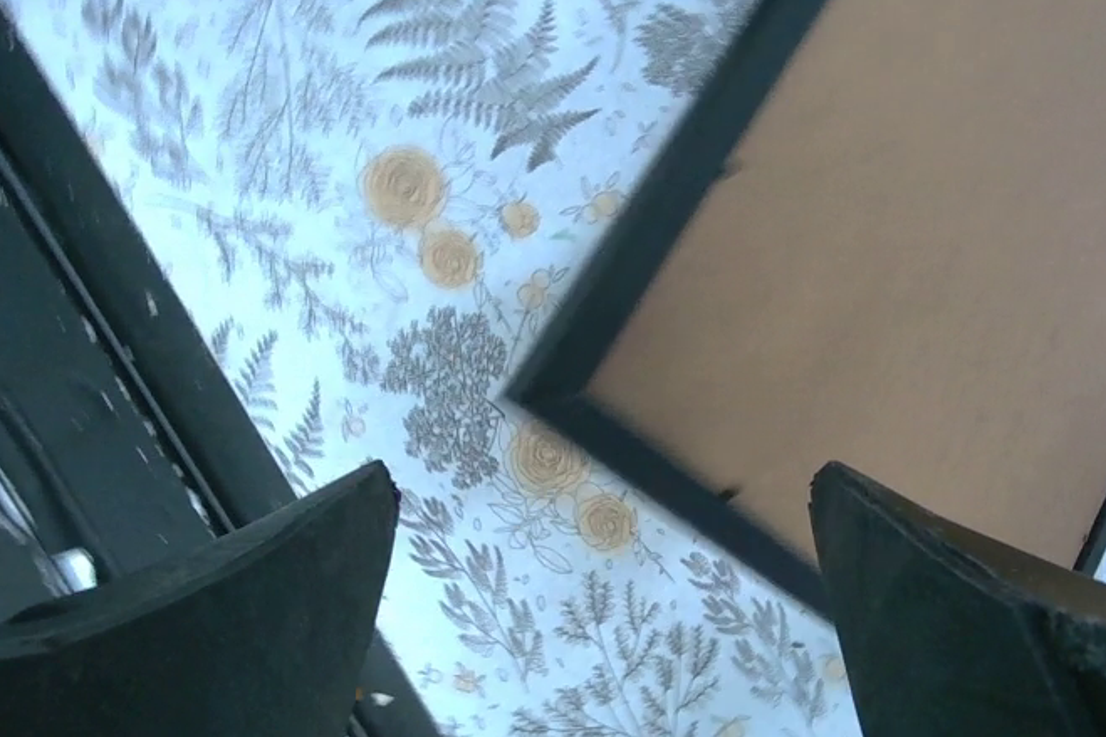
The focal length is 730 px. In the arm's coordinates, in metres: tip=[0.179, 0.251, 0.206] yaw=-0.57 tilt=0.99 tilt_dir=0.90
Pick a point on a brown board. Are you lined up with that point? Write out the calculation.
Brown board: at (910, 314)
Where the gripper would land if lowered vertically: (545, 471)
Gap right in the picture ≈ 0.155 m
Gap up in the picture ≈ 0.066 m
Picture right, in the arm's axes = (cos(yaw), sin(yaw)) = (cos(-0.57), sin(-0.57)) = (0.842, -0.540)
Picture up, in the arm's axes = (-sin(yaw), cos(yaw)) = (0.540, 0.842)
Move = gap right × picture right + gap up × picture up = 0.155 × (0.842, -0.540) + 0.066 × (0.540, 0.842) = (0.166, -0.028) m
Target = tip + move = (0.179, 0.251) + (0.166, -0.028) = (0.345, 0.223) m
Distance to move = √(0.166² + (-0.028)²) = 0.168 m
Lined up (within 0.02 m)? 0.168 ≥ 0.02, so no
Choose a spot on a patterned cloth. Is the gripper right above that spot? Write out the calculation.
Patterned cloth: at (376, 138)
Where the gripper would land if lowered vertically: (545, 471)
Gap right in the picture ≈ -0.081 m
Gap up in the picture ≈ 0.160 m
Picture right, in the arm's axes = (cos(yaw), sin(yaw)) = (cos(-0.57), sin(-0.57)) = (0.842, -0.540)
Picture up, in the arm's axes = (-sin(yaw), cos(yaw)) = (0.540, 0.842)
Move = gap right × picture right + gap up × picture up = -0.081 × (0.842, -0.540) + 0.160 × (0.540, 0.842) = (0.018, 0.178) m
Target = tip + move = (0.179, 0.251) + (0.018, 0.178) = (0.197, 0.429) m
Distance to move = √(0.018² + 0.178²) = 0.179 m
Lined up (within 0.02 m)? 0.179 ≥ 0.02, so no
